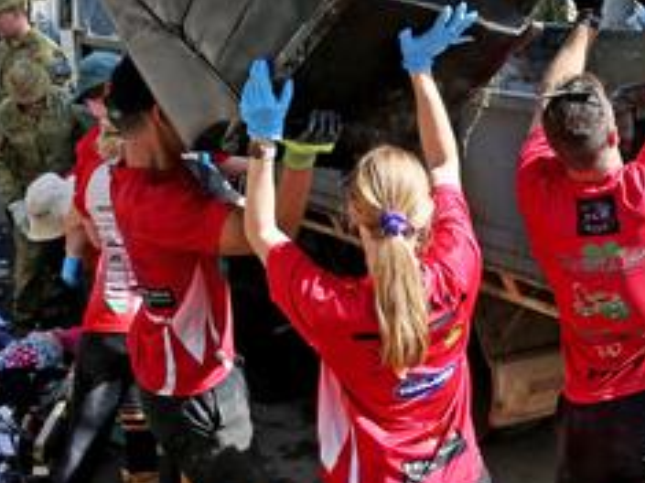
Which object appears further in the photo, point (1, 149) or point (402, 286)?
point (1, 149)

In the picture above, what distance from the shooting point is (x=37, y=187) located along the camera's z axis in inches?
216

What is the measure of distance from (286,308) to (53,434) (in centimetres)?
244

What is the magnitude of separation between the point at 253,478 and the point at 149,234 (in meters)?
0.75

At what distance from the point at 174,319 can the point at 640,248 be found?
4.31 feet

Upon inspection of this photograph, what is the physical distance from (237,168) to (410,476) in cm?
133

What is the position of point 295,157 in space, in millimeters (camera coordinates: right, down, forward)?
(-61, -198, 2909)

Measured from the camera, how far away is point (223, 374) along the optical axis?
3.51 metres

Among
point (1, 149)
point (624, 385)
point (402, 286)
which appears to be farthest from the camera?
point (1, 149)

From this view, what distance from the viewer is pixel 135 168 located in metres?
3.44

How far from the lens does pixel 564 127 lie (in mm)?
2895

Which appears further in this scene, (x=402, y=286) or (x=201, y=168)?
(x=201, y=168)

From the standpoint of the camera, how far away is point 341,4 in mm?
2757

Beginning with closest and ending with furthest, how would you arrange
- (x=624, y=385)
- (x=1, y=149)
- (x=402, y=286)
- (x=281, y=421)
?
1. (x=402, y=286)
2. (x=624, y=385)
3. (x=281, y=421)
4. (x=1, y=149)

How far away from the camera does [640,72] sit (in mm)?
4793

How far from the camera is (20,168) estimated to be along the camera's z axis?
709 cm

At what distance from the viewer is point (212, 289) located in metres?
3.51

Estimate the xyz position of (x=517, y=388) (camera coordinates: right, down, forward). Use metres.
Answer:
(0.69, 0.52, 4.24)

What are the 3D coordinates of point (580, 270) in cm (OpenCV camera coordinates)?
(65, 7, 299)

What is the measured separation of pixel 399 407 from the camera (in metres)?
2.70

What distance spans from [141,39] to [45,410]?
7.84ft

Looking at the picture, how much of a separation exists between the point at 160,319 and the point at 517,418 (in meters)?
1.49

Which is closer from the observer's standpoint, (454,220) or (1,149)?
(454,220)
